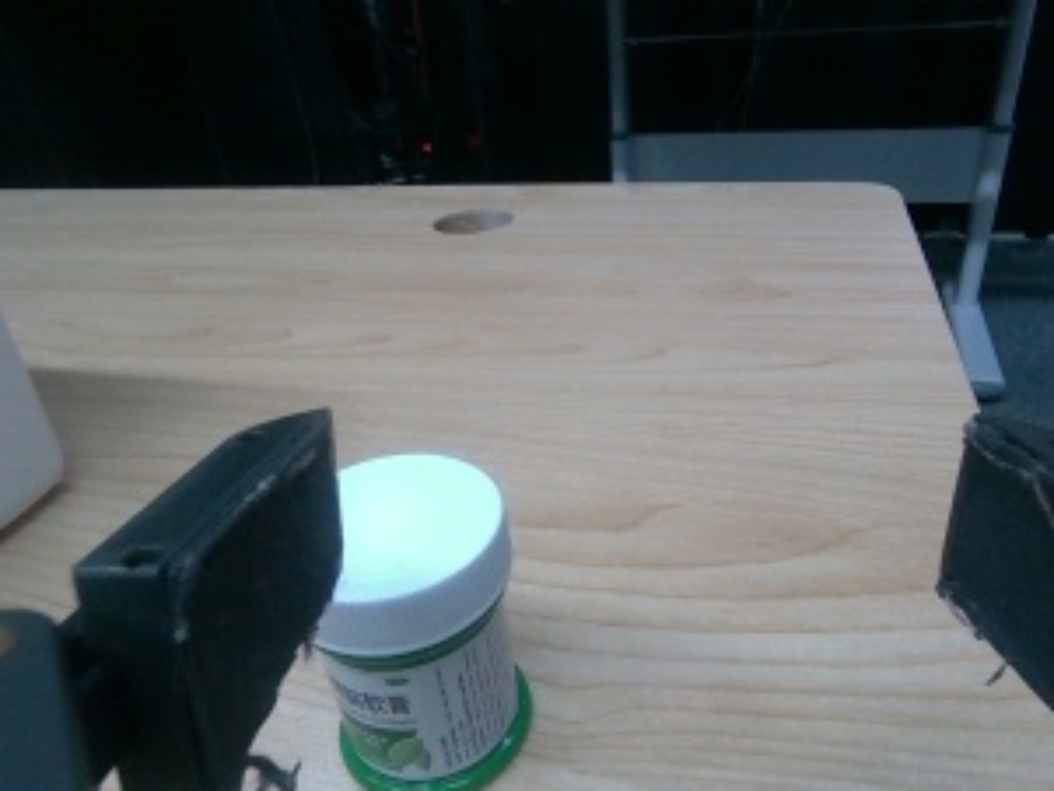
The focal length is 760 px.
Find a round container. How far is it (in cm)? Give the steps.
Pixel: (411, 635)
Edge pixels: (317, 643), (500, 618)
Apparent size = √((500 - 317)² + (643 - 618)²) = 185 px
Physical size ≈ 3.1 cm
Depth = focal length · physical size / apparent size = 760 · 3.1 / 185 = 12.7 cm
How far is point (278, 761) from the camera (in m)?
0.153
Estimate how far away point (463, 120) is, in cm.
198.6
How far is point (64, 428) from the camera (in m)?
0.280
